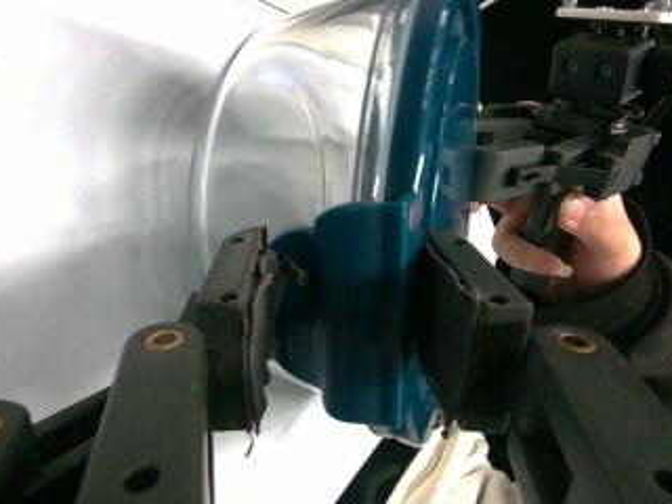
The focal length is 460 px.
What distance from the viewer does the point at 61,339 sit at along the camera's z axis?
0.11 meters

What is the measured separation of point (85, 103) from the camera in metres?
0.14

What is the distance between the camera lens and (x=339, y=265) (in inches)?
3.65

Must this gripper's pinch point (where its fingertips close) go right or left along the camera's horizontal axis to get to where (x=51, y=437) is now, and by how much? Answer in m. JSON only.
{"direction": "left", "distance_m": 0.040}

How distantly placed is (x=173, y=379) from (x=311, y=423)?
137 millimetres

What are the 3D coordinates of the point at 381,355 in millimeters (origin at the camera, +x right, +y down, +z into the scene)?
(9, 21, 94)

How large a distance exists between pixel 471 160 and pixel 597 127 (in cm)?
8.7

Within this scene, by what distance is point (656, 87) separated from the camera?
233 millimetres

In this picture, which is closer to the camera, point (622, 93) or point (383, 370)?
point (383, 370)

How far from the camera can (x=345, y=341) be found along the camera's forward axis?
0.311 ft

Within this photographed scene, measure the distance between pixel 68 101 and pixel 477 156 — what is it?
15.8 cm

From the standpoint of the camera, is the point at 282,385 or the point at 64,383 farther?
the point at 282,385

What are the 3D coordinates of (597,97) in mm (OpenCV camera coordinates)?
(135, -80, 245)

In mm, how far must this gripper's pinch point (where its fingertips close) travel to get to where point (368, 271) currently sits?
22

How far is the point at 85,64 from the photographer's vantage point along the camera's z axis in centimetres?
14.6

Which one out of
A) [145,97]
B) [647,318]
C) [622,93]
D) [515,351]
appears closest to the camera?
[515,351]

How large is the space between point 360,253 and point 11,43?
123 mm

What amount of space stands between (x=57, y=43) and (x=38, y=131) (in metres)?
0.04

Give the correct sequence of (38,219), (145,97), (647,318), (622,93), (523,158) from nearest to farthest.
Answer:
(38,219) → (145,97) → (523,158) → (622,93) → (647,318)

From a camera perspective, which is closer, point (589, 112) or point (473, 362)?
point (473, 362)

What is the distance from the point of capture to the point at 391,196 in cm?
9.6

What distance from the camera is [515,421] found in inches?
2.86

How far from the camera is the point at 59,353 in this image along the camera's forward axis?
0.11 m

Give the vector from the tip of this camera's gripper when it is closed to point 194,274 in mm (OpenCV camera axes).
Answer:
(-51, 1, 44)

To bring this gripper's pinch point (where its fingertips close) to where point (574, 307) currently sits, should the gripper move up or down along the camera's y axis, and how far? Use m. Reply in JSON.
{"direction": "down", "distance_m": 0.028}

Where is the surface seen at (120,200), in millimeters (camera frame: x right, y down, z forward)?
(-69, -17, 141)

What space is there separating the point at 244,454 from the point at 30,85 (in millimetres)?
134
